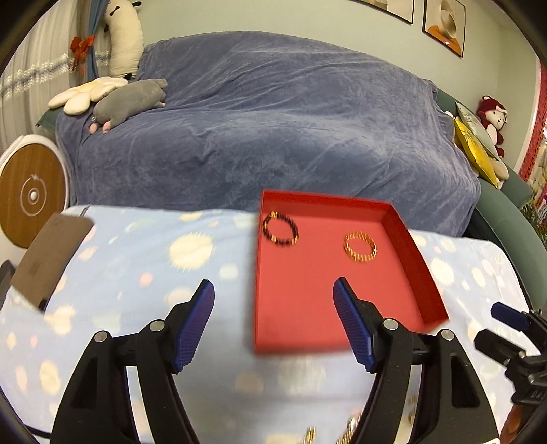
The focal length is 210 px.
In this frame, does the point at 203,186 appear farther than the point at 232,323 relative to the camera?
Yes

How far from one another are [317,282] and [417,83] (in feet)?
5.26

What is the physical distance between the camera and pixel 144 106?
0.78 metres

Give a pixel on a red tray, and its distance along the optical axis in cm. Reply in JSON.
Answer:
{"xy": [308, 297], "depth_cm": 25.8}

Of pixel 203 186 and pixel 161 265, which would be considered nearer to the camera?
pixel 161 265

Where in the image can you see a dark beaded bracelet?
[280,228]

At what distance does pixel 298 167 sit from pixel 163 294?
0.61 m

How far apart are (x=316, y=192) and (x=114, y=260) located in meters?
0.66

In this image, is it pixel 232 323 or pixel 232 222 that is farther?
pixel 232 222

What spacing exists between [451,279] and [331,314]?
0.895 ft

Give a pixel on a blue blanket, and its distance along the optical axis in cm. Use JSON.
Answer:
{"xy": [267, 120], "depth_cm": 77.1}

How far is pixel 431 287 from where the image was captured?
0.23 meters

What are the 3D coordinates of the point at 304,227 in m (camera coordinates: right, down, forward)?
(0.049, -0.003, 0.349)

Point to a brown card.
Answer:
(51, 256)

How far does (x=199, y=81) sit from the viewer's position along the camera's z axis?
3.007 feet

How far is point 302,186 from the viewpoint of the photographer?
0.74 meters

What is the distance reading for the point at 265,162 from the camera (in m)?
0.70

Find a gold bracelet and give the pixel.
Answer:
(360, 247)

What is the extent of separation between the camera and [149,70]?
880 mm

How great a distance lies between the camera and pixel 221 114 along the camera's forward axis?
0.82 meters

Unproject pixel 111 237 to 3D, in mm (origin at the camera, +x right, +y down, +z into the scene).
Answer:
(-273, 14, 279)

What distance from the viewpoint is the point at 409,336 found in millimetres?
63
